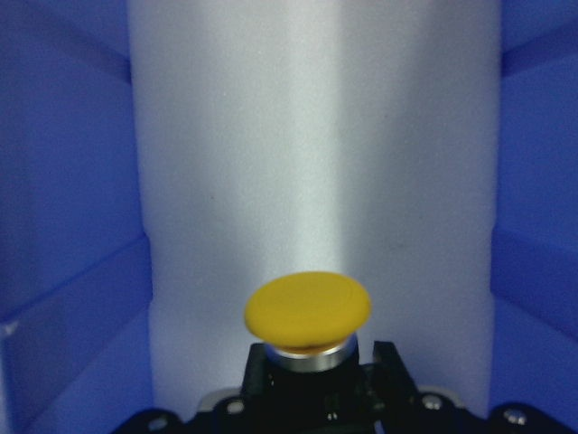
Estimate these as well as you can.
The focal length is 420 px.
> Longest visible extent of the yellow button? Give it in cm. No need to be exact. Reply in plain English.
Around 4 cm, longest side.
